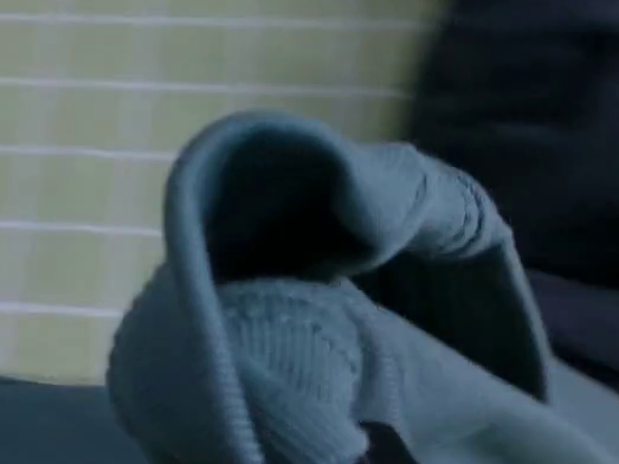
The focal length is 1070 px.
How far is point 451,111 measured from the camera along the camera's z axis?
413 millimetres

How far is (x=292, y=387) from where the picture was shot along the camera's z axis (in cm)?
9.8

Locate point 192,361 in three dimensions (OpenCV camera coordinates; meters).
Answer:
(-0.010, 0.011, 0.092)

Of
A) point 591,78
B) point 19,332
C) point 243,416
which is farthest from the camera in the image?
point 19,332

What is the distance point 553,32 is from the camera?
0.364 m

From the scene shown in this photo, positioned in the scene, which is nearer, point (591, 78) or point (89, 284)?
point (591, 78)

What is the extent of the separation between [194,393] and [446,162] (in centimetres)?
32.5

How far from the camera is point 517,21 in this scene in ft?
1.220

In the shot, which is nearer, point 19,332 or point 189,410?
point 189,410

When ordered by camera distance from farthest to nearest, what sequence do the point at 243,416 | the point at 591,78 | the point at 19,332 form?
the point at 19,332
the point at 591,78
the point at 243,416

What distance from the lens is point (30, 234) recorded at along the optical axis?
465 millimetres

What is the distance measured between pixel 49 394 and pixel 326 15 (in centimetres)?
22.4

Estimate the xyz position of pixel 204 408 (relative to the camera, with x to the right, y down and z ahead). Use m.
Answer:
(-0.009, 0.015, 0.091)

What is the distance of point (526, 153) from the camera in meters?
0.374

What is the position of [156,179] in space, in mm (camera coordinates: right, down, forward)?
(-68, -24, 476)

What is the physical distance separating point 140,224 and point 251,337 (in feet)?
1.210

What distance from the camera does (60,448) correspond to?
0.400 m

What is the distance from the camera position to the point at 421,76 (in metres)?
0.452

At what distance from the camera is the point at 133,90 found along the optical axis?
503 mm

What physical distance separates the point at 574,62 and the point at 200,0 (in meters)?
0.224

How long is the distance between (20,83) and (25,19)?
4.0 cm

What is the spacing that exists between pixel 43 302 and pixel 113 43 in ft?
0.468
